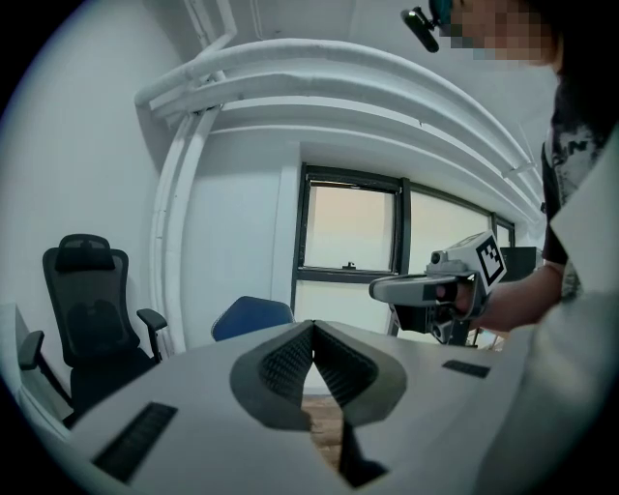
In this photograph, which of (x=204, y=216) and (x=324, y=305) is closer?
(x=204, y=216)

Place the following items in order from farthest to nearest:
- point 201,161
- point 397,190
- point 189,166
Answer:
point 397,190 > point 201,161 > point 189,166

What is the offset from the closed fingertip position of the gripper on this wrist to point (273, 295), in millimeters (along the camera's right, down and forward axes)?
(-203, 201, 652)

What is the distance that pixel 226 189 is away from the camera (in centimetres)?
76.3

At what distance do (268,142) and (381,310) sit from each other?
4.587 ft

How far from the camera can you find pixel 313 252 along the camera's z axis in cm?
103.2

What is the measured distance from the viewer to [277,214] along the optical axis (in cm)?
75.8

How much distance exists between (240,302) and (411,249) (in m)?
1.198

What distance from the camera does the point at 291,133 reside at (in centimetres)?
74.3

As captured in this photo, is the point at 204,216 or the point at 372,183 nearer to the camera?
the point at 204,216

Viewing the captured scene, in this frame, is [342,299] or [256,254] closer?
[256,254]

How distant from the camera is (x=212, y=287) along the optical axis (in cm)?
77.4

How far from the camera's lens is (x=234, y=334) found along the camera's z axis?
22.35 inches

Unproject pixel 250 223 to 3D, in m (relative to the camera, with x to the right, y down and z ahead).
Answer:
(-0.320, -0.138, 0.767)

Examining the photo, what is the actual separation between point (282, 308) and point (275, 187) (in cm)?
63.0

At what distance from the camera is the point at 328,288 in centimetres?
100.2

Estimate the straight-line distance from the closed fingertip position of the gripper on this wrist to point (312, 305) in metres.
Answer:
0.965

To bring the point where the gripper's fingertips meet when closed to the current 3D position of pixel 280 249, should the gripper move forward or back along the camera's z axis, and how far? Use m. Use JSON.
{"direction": "forward", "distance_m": 0.652}

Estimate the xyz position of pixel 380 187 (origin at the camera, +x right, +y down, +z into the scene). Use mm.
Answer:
(520, -449, 952)

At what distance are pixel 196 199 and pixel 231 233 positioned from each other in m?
0.350

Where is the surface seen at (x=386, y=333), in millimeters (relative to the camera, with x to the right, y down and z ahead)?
(616, 674, 990)

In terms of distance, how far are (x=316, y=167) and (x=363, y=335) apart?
109.3cm

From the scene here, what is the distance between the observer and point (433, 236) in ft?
3.268

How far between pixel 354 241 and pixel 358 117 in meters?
0.814

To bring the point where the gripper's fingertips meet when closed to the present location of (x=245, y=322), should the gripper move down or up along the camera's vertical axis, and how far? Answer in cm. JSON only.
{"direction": "down", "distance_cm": 28.0}

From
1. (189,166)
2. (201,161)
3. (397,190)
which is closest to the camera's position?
(189,166)

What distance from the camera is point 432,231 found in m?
0.996
